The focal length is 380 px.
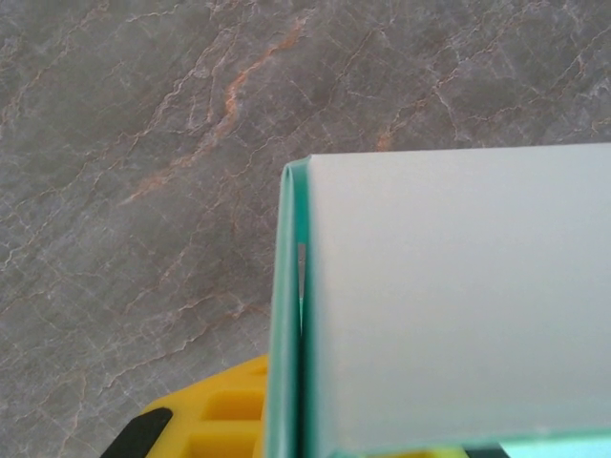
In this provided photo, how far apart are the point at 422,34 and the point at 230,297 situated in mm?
245

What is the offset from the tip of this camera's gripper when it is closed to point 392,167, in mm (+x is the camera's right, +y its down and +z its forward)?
(23, -51, 5)

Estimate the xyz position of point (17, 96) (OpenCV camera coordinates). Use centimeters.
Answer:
(-17.7, -8.3, 23.2)

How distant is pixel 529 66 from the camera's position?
0.307 metres

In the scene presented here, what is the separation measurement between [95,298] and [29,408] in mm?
76

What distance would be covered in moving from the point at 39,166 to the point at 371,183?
0.230 metres

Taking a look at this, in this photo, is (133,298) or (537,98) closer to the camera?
(133,298)

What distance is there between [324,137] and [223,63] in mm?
86

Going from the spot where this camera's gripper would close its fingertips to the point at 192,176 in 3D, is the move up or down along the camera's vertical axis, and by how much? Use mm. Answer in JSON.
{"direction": "up", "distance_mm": 71}

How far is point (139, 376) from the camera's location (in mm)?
241

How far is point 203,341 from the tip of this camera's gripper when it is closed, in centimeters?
17.4

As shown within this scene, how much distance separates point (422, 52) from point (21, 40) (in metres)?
0.275

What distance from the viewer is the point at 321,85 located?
0.271 meters

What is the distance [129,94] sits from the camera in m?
0.245

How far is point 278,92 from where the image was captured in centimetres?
26.5

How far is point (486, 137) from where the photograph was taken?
0.297 m

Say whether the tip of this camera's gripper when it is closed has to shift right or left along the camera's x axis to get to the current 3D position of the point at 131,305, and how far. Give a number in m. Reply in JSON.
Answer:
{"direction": "left", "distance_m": 0.111}

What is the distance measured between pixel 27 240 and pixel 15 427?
114 mm

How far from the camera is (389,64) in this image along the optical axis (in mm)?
282

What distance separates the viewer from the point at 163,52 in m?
0.250

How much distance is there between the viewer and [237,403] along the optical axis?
0.234 feet

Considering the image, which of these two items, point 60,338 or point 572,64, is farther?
point 572,64

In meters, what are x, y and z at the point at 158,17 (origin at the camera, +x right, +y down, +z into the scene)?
(-0.096, -0.143, 0.250)

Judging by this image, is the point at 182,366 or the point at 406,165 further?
the point at 182,366

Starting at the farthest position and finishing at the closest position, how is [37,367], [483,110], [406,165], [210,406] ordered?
[483,110] > [37,367] > [406,165] > [210,406]

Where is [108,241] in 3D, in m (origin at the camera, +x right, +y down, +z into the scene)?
(-0.124, 0.008, 0.240)

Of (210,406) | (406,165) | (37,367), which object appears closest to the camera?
(210,406)
